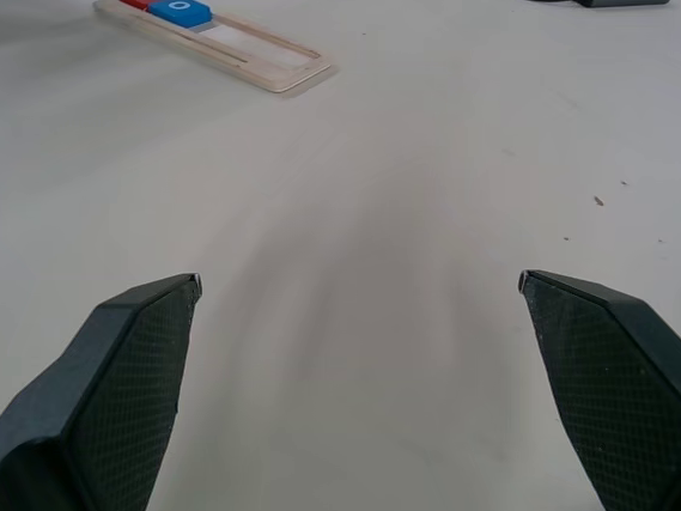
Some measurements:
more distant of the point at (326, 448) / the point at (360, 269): The point at (360, 269)
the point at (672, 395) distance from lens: 6 cm
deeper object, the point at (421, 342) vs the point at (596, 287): The point at (421, 342)
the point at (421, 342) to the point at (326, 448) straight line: 5 cm
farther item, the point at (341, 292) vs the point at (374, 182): The point at (374, 182)
